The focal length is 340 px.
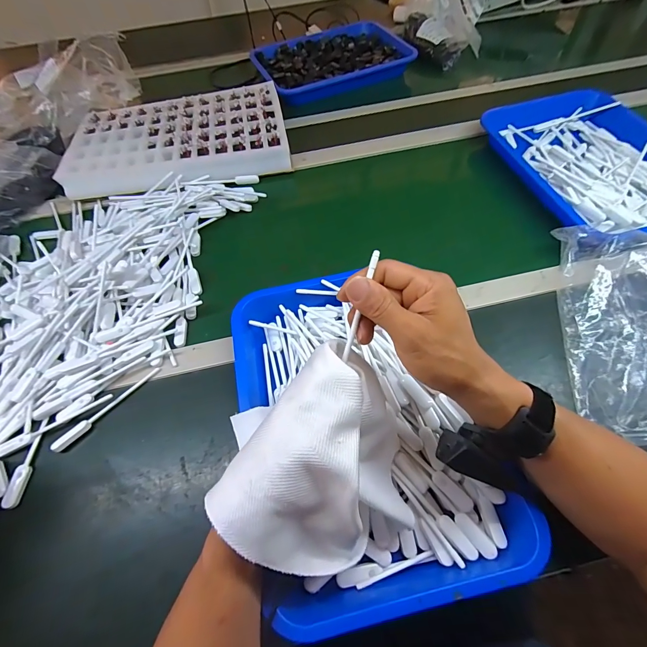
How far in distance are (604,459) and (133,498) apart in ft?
1.499

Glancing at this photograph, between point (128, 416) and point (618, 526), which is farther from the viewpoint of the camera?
point (128, 416)

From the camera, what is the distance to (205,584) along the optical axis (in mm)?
261

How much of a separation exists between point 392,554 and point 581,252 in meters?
0.454

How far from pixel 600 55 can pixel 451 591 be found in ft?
5.673

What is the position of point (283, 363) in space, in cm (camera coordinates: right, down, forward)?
(-5.2, 5.3, 44.8)

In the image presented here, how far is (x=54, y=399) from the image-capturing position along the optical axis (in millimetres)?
433

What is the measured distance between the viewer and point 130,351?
1.489 ft

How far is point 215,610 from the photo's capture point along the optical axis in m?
0.260

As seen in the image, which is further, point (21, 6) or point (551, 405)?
point (21, 6)

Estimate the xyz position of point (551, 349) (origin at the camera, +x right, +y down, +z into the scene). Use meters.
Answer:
(0.298, 0.034, 0.445)

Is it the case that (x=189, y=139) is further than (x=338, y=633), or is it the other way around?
(x=189, y=139)

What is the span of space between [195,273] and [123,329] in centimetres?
13.2

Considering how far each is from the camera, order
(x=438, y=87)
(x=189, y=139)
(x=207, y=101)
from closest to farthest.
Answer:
(x=189, y=139) < (x=207, y=101) < (x=438, y=87)

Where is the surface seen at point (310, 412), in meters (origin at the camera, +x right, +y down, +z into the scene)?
(-0.010, 0.068, 0.262)

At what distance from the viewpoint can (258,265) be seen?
621mm

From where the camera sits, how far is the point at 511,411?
0.265 metres

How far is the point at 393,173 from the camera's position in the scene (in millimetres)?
639

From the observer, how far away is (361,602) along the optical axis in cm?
31.7

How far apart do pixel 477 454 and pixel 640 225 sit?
491 mm

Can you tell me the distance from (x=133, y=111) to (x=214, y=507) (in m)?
0.828

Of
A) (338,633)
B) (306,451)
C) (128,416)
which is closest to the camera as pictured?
(306,451)

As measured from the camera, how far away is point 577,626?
867mm
